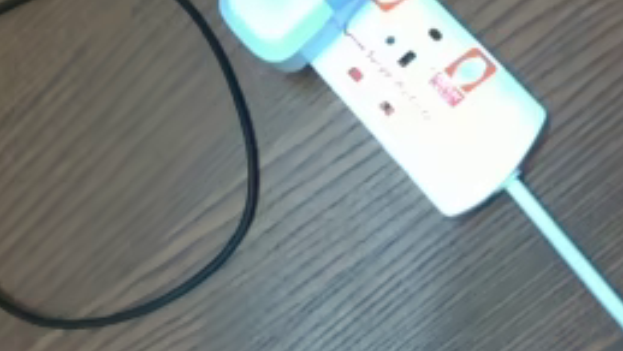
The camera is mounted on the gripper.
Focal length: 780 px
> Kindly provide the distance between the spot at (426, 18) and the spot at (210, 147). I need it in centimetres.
12.9 cm
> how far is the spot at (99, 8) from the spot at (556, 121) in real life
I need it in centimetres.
25.2 cm
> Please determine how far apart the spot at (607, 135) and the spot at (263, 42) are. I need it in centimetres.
16.3 cm
